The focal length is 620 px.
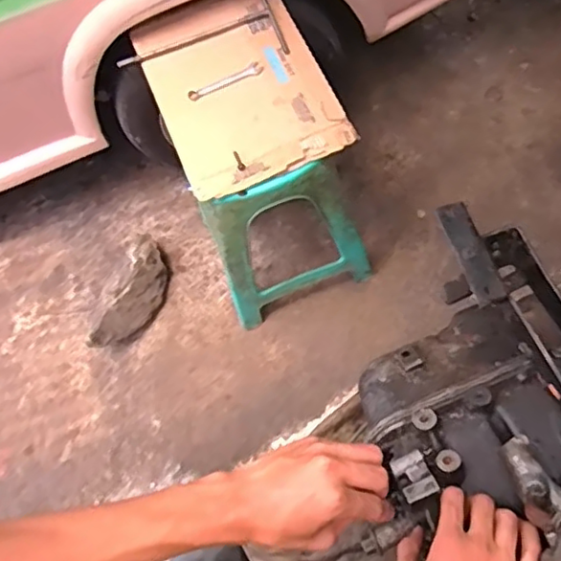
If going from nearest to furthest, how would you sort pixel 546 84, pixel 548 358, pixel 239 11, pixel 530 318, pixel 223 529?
pixel 223 529 < pixel 548 358 < pixel 530 318 < pixel 239 11 < pixel 546 84

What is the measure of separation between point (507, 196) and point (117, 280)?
916 millimetres

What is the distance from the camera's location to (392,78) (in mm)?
1556

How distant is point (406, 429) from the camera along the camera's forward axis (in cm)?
60.8

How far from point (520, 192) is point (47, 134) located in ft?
3.46

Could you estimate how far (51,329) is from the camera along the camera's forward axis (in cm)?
146.4

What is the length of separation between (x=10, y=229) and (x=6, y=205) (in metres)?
0.06

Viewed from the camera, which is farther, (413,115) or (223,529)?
(413,115)

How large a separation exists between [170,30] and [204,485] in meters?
0.88

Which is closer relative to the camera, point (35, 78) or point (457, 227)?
point (457, 227)

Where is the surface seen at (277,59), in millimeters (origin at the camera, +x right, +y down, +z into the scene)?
(-4, -394, 1074)

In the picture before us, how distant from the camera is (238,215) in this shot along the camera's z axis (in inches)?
41.28

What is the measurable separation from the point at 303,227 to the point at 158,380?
0.48 meters

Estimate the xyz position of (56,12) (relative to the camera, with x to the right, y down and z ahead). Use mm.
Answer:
(-365, -442, 1015)

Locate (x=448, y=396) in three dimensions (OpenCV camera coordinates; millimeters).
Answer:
(170, 116, 619)

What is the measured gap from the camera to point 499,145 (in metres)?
1.48

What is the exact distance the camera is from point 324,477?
0.46m

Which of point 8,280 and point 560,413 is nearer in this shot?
point 560,413

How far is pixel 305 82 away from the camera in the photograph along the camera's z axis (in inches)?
41.75

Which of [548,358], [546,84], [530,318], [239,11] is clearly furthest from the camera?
[546,84]

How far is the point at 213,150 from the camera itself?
3.417 ft

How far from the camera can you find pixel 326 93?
1.06 metres

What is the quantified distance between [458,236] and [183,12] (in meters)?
0.75
